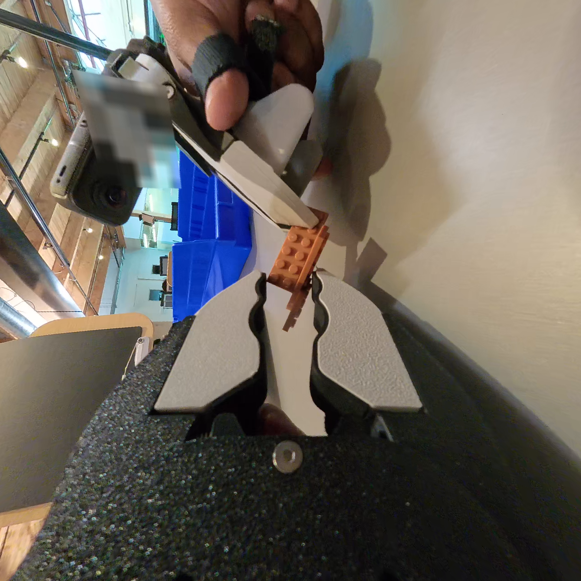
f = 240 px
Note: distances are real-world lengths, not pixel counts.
The distance of the point at (169, 12) from the point at (270, 311) is about 8.7 in.
The z-distance from the camera to the point at (270, 311) is 10.5 in.
Of the point at (169, 12) and the point at (248, 519), the one in front from the camera's view is the point at (248, 519).
Of the point at (91, 20) and the point at (530, 136), the shallower in depth is the point at (530, 136).
In this image, the depth of the point at (48, 453) is roughly 16.4 in.
As the crow flies, the point at (530, 136) to the point at (248, 519) is 4.6 in.
